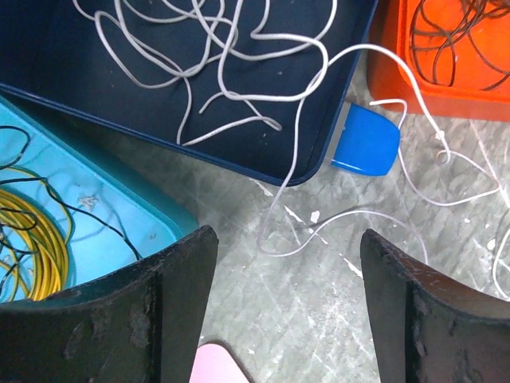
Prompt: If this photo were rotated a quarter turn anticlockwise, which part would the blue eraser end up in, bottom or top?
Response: top

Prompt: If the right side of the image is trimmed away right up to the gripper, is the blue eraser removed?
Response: yes

